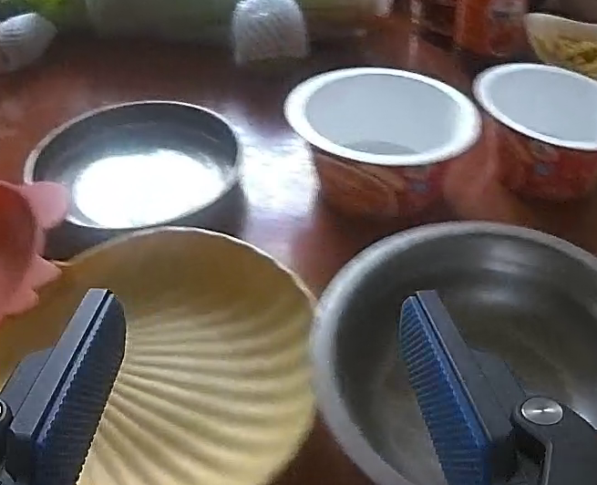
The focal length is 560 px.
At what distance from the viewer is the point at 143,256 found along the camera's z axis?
0.890 feet

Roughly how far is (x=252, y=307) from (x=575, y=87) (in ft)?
0.888

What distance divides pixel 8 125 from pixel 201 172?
183 millimetres

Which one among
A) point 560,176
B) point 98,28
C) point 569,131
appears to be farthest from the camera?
point 98,28

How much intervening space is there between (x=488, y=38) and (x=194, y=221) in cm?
30.1

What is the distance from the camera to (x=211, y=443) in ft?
0.700

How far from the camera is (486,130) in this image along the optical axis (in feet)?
1.297

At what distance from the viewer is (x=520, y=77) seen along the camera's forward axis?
357mm

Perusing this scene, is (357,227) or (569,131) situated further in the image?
(569,131)

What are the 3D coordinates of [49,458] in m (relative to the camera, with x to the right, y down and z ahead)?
(-0.037, 0.034, 0.075)

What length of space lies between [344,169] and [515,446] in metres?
0.228

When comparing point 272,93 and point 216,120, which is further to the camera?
point 272,93

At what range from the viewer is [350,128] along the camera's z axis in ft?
1.190

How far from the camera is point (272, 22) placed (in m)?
0.416

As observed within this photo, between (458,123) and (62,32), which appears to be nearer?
(458,123)

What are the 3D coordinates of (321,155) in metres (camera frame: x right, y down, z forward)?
(0.012, -0.047, 0.301)

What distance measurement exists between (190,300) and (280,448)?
0.329ft

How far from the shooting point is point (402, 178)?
290 millimetres

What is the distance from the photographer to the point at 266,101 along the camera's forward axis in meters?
0.425

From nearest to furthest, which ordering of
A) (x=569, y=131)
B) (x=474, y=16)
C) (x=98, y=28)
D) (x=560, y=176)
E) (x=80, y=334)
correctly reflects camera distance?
(x=80, y=334), (x=560, y=176), (x=569, y=131), (x=474, y=16), (x=98, y=28)

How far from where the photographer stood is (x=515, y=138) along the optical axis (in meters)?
0.307

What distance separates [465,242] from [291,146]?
168 mm

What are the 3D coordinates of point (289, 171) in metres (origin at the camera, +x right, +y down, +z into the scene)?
(-0.006, -0.045, 0.359)
